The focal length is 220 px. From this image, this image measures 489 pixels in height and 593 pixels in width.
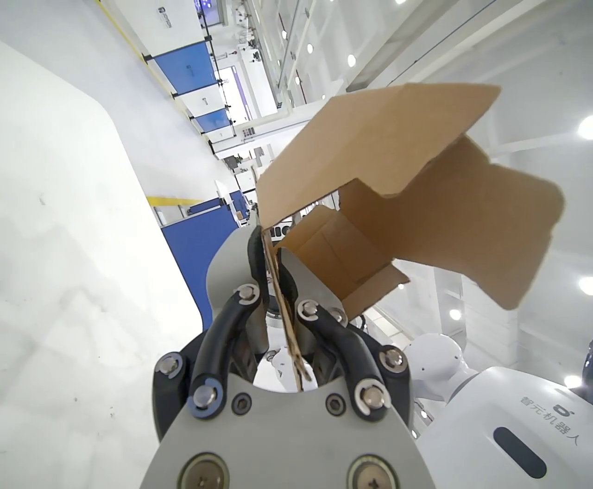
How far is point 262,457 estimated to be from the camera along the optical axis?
0.05 m

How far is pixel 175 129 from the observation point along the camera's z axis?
370.0 cm

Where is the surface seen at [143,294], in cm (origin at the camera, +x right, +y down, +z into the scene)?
(-26.8, 8.0, 40.1)

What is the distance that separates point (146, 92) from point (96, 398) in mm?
3949

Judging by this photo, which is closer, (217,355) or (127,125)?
(217,355)

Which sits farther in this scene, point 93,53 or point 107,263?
point 93,53

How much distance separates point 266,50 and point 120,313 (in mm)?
7739

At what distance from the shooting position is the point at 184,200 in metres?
2.98

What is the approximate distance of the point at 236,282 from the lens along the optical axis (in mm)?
98

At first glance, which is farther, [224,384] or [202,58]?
[202,58]

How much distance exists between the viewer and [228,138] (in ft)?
20.30

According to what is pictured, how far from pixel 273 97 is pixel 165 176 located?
5.14m

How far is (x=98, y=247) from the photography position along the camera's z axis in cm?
33.1

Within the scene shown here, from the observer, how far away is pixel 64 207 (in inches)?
11.37

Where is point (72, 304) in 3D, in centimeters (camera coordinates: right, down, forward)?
(-26.4, 6.5, 25.4)

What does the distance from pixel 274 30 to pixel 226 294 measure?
26.340ft

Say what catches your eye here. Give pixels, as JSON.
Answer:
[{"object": "carton", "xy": [394, 185]}]

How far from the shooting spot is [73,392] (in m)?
0.21
